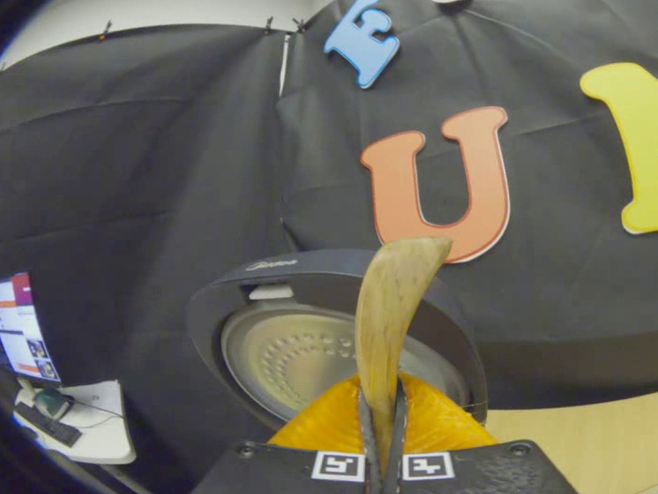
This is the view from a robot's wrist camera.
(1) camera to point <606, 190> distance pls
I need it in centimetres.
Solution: 34.5 cm or so.
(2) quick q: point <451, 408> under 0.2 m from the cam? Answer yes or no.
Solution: yes
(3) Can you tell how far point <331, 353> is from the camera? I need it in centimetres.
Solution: That's 18.5 cm.
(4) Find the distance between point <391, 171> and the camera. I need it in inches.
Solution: 27.7 in from the camera.
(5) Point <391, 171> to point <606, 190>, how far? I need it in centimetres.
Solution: ~47.5 cm
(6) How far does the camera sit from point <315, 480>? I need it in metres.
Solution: Its depth is about 0.058 m.
